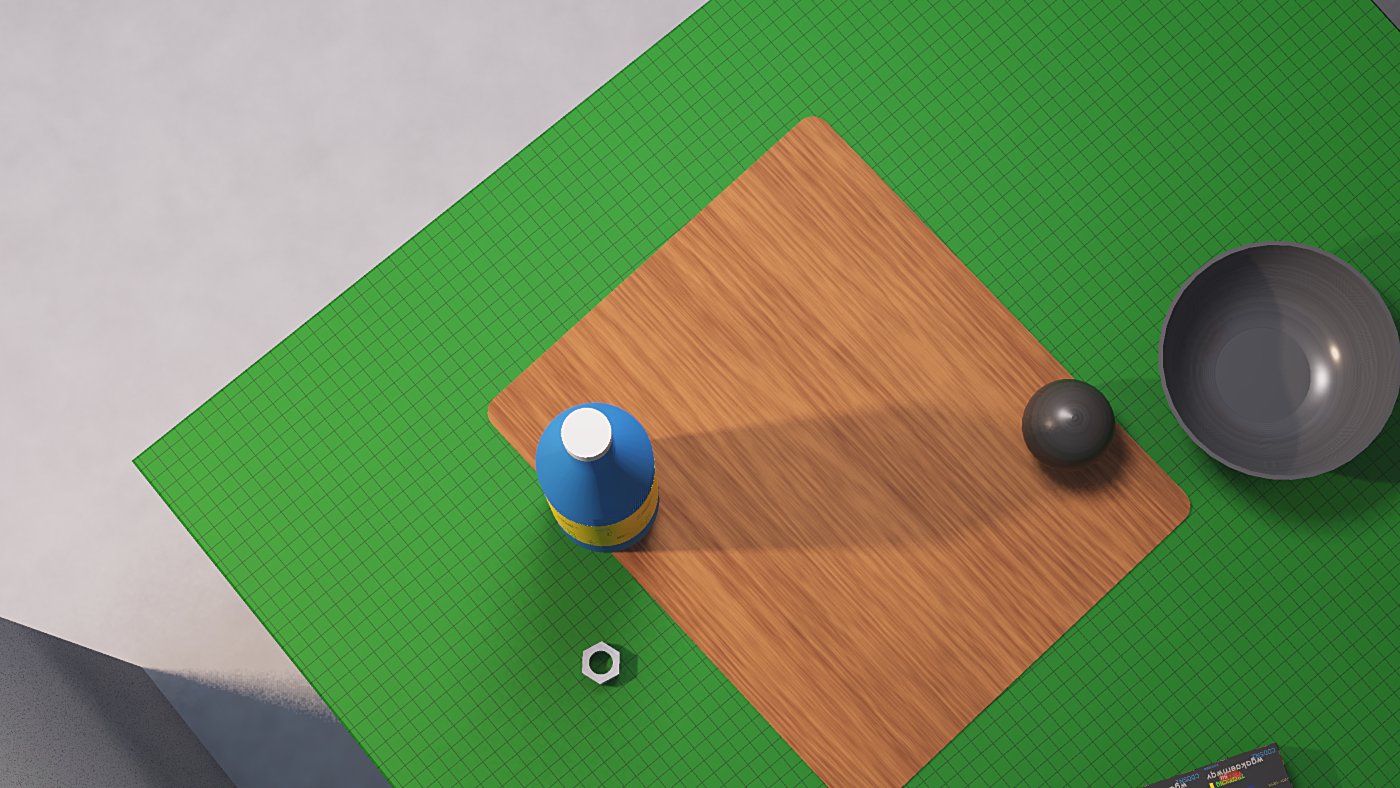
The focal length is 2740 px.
Input: Depth estimate for the bottle at (599, 476), please. [feet]
Output: 6 feet.
Input: Looking at this photo, what's the depth of pixel (1307, 450), in feet?
Output: 6 feet.
Input: Which one's further back, pixel (31, 399) or the nut at (592, 652)?
Output: Pixel (31, 399).
Input: Checking: how far is the ball at (1068, 425) from my camera right now, in feet?
Output: 6 feet.
Input: What is the depth value of the bowl at (1280, 360), in feet?
Output: 6 feet.
Input: I'd like the distance from the camera to pixel (1224, 774). [feet]
Output: 6 feet.
Input: Camera distance of pixel (1314, 361), in feet?
Output: 6 feet.
Input: depth from camera for pixel (1017, 783)
[feet]
Output: 6 feet.
